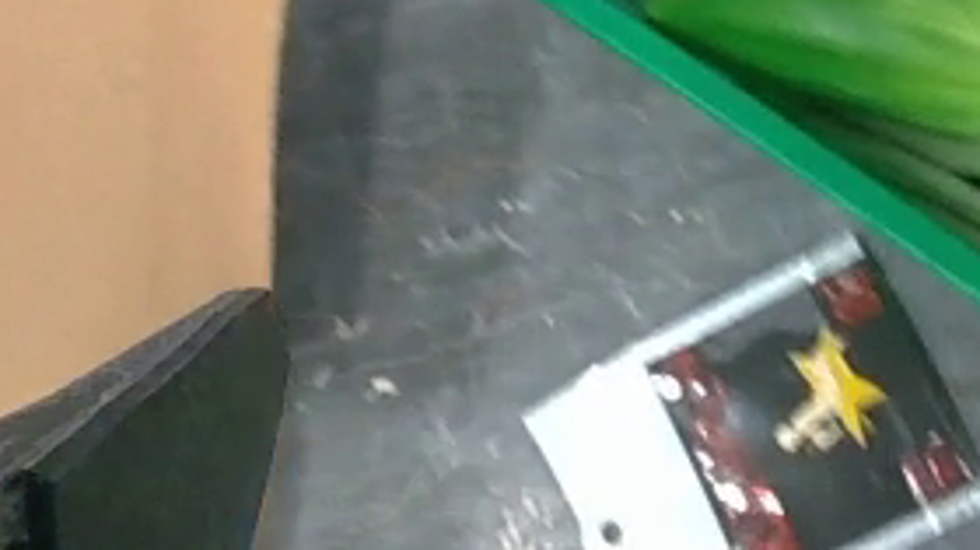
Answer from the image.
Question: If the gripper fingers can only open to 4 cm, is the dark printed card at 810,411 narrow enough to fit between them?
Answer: No

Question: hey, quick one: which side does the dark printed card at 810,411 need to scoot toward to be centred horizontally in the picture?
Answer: Left

